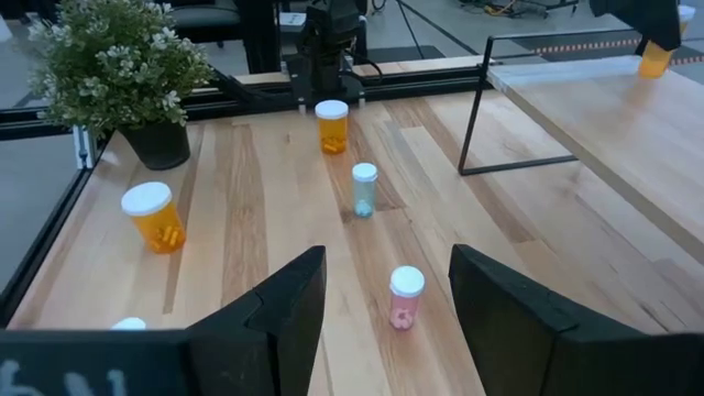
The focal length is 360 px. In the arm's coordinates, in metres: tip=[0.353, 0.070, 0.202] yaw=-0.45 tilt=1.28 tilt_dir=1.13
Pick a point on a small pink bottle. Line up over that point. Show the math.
Small pink bottle: pixel (406, 297)
Going straight down, the gripper lands: below the picture
Gap right in the picture ≈ 0.021 m
Gap up in the picture ≈ 0.098 m
Picture right, in the arm's axes = (cos(yaw), sin(yaw)) = (cos(-0.45), sin(-0.45)) = (0.900, -0.435)
Picture up, in the arm's axes = (-sin(yaw), cos(yaw)) = (0.435, 0.900)
Move = gap right · picture right + gap up · picture up = 0.021 · (0.900, -0.435) + 0.098 · (0.435, 0.900) = (0.062, 0.079) m
New position = tip + move = (0.353, 0.070) + (0.062, 0.079) = (0.415, 0.149) m
Distance to move = √(0.062² + 0.079²) = 0.100 m
Lined up to begin with (within 0.02 m)? 0.100 ≥ 0.02, so no
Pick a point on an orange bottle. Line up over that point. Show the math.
Orange bottle: pixel (655, 61)
Going straight down, the gripper lands: below the picture
Gap right in the picture ≈ 0.289 m
Gap up in the picture ≈ 0.294 m
Picture right, in the arm's axes = (cos(yaw), sin(yaw)) = (cos(-0.45), sin(-0.45)) = (0.900, -0.435)
Picture up, in the arm's axes = (-sin(yaw), cos(yaw)) = (0.435, 0.900)
Move = gap right · picture right + gap up · picture up = 0.289 · (0.900, -0.435) + 0.294 · (0.435, 0.900) = (0.388, 0.139) m
New position = tip + move = (0.353, 0.070) + (0.388, 0.139) = (0.741, 0.209) m
Distance to move = √(0.388² + 0.139²) = 0.412 m
Lined up to begin with (within 0.02 m)? 0.412 ≥ 0.02, so no
